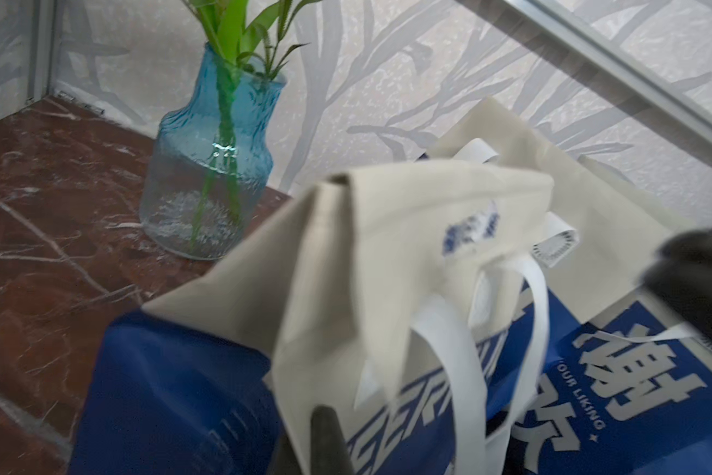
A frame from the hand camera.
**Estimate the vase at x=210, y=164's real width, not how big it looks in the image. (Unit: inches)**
4.6 inches

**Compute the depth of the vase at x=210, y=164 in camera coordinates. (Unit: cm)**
35.6 centimetres

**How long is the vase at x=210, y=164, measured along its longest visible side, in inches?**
7.5 inches

